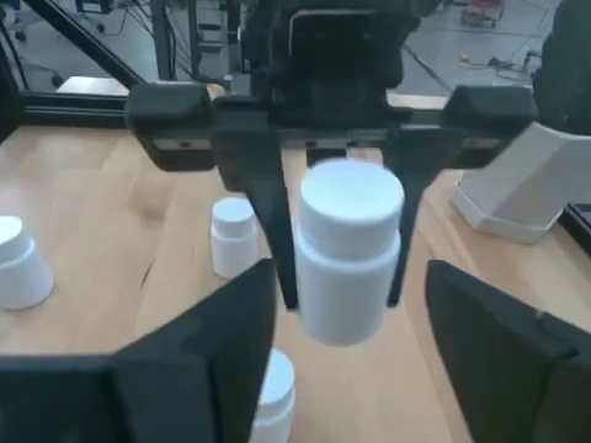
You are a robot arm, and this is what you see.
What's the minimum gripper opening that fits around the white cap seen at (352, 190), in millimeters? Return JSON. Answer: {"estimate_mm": 33}
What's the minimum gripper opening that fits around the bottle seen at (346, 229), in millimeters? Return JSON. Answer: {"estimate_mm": 37}
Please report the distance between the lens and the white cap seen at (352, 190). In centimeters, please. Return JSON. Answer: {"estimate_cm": 13.6}
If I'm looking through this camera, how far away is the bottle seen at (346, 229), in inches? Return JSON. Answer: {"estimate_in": 5.0}
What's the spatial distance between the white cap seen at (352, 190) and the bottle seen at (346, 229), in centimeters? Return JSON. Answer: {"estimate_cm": 1.6}
